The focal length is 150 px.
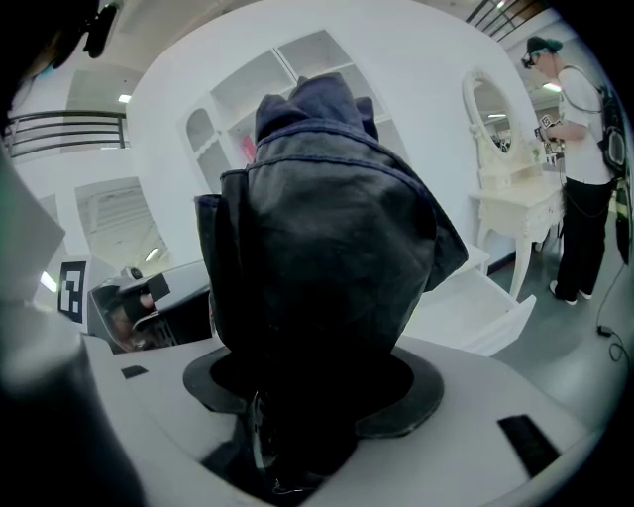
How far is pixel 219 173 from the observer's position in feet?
2.094

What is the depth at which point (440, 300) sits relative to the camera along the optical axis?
1.312ft

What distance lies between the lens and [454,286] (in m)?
0.423

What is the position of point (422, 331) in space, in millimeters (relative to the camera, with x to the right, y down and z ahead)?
(295, 218, 335)

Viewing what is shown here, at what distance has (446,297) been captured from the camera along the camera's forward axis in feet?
1.302

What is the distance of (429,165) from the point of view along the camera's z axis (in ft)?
1.716

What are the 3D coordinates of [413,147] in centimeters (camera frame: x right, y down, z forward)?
(42.6, -46.1, 50.4)

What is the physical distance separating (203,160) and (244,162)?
255 millimetres

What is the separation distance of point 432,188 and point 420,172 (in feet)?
0.315

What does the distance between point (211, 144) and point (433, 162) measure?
3.543 ft

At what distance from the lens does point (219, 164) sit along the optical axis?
62.1cm

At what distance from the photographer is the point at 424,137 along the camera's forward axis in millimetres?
477

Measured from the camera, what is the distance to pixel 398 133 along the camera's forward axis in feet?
1.619

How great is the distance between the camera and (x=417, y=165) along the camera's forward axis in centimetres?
53.3

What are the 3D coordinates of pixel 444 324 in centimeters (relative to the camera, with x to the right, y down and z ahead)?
(35.6, 19.9, 31.7)
